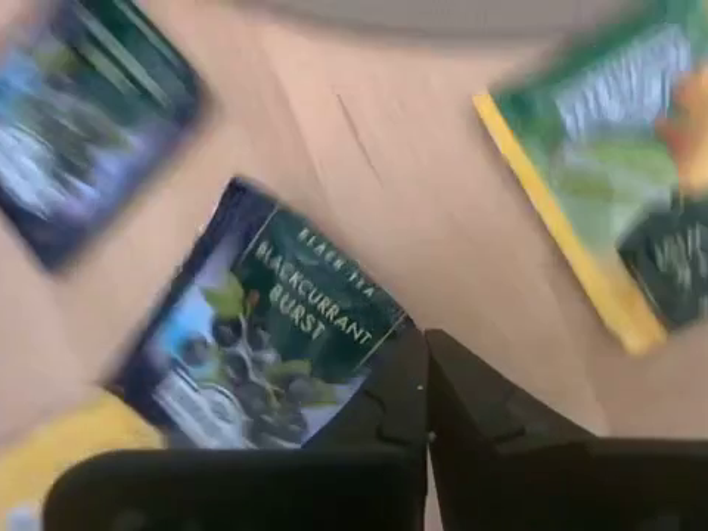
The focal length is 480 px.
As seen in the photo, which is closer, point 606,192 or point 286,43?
point 606,192

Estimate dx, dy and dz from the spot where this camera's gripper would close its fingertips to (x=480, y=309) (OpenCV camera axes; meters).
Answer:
(0.017, -0.008, 0.016)

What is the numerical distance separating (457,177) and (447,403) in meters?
0.069

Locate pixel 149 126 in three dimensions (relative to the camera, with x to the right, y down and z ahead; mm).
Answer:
(-59, -41, 143)

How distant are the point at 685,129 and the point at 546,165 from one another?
0.034 m

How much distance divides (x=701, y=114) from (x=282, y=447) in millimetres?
136

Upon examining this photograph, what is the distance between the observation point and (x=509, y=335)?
0.123 metres

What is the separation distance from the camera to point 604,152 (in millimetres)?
116

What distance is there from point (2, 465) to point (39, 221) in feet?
0.249

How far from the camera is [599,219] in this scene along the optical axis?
116mm

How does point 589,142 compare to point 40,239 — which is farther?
point 40,239

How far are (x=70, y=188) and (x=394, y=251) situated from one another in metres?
0.099

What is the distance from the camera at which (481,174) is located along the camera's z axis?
0.125 meters

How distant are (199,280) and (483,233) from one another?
8.1 centimetres

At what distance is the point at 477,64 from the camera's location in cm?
12.6

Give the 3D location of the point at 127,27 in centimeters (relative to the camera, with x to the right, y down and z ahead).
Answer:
(-6.7, -7.1, 14.6)

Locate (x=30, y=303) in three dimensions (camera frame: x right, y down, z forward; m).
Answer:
(-0.100, 0.012, 0.153)

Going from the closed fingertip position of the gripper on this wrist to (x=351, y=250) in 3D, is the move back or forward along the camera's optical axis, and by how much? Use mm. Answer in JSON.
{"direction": "forward", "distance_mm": 24}

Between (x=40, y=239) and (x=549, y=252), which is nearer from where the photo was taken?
(x=549, y=252)

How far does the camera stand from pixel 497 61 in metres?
0.125

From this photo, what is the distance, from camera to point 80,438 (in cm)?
14.6

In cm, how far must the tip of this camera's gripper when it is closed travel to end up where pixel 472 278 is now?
2.8

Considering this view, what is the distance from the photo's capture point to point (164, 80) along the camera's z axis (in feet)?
0.468

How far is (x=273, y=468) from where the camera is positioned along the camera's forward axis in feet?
0.115

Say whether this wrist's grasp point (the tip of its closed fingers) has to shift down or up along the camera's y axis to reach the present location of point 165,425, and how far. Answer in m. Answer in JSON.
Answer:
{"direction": "down", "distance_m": 0.027}
